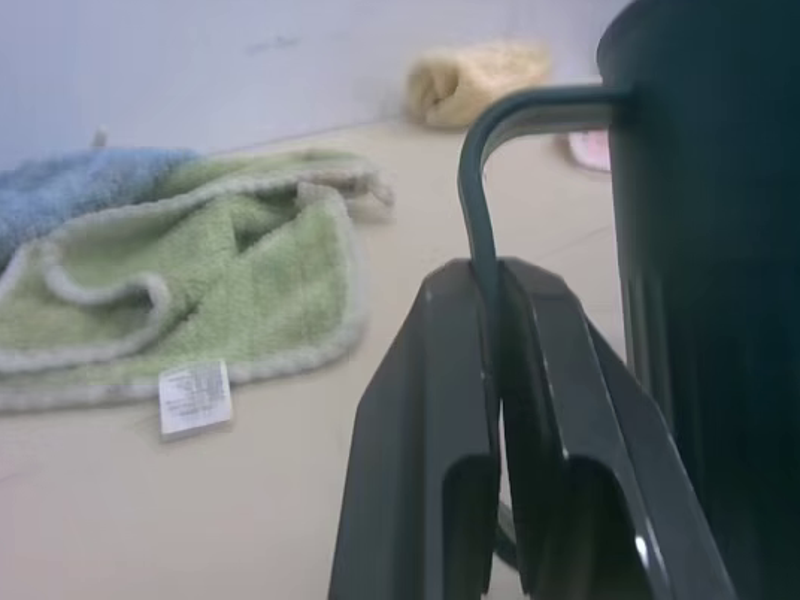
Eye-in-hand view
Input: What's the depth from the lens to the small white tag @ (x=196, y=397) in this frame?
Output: roughly 8.3 in
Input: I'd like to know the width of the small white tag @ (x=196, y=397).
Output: roughly 1.0 in
